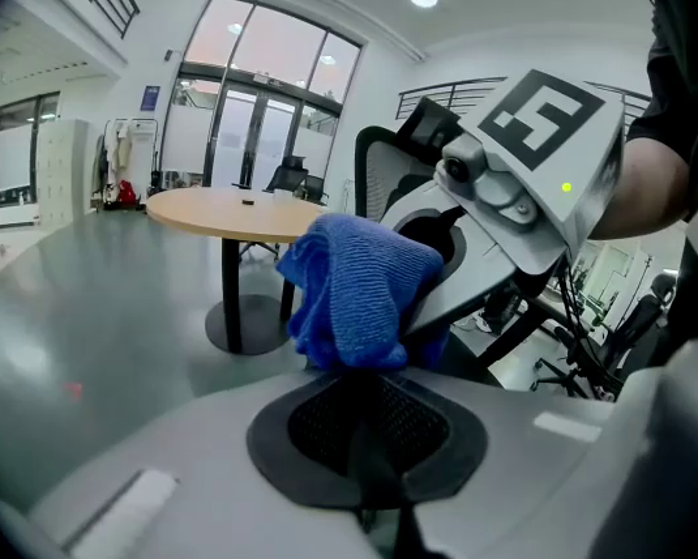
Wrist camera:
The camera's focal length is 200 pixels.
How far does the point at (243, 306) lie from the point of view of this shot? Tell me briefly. Maybe 1.35 m.
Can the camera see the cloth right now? yes
